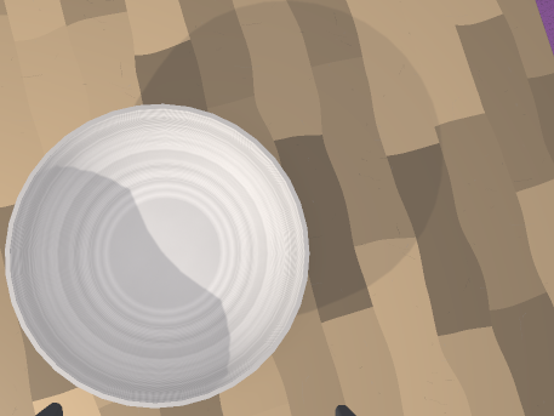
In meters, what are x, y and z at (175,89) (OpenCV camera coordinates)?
(-0.076, -0.088, 0.378)

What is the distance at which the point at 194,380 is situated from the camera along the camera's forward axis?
0.33 metres

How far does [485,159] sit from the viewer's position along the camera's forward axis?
403 mm

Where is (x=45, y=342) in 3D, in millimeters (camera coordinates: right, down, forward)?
(-144, 84, 309)

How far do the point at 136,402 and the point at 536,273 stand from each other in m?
0.30

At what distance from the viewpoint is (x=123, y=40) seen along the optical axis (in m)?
0.38

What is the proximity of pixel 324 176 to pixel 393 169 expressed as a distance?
5.3 centimetres

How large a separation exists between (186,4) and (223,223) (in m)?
0.17

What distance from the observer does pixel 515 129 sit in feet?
1.34

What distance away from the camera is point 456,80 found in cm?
40.6

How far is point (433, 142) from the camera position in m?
0.40

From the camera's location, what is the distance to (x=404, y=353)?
1.249 ft

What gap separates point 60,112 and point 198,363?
20.5 centimetres

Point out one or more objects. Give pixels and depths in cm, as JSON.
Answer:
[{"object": "bowl", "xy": [156, 256], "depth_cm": 36.0}]

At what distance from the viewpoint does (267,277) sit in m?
0.35
